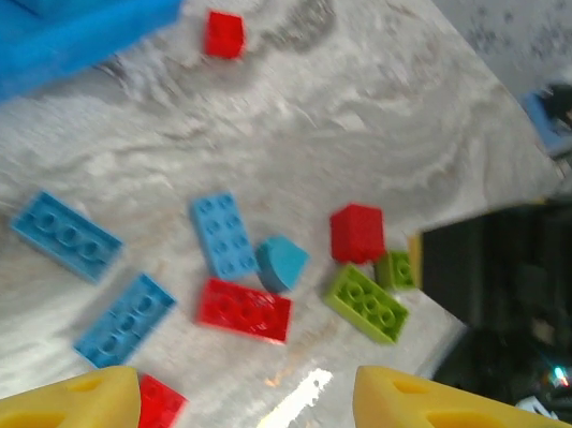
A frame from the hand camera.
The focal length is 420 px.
Q1. What distance separates the red plate at column 244, row 310 from the camera? A rough figure will do. Don't use digits.
A1. Twelve inches

